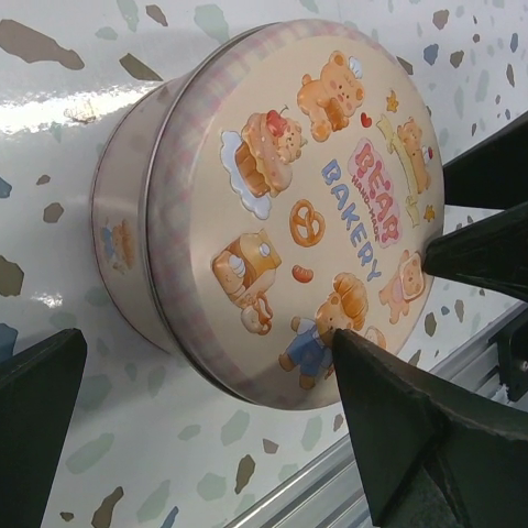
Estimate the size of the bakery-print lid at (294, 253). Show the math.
Actual span ≈ 12.2 cm
Opposite edges: (294, 22), (294, 408)
Span in the image = 408 − 22 = 386 px
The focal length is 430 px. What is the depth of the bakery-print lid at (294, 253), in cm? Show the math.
Distance = focal length × actual span / span in the image = 430 × 12.2 / 386 = 13.6 cm
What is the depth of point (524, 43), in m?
0.354
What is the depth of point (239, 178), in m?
0.120
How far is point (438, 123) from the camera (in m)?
0.295
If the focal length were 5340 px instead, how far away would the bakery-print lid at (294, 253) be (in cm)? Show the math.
Distance = focal length × actual span / span in the image = 5340 × 12.2 / 386 = 168.8 cm
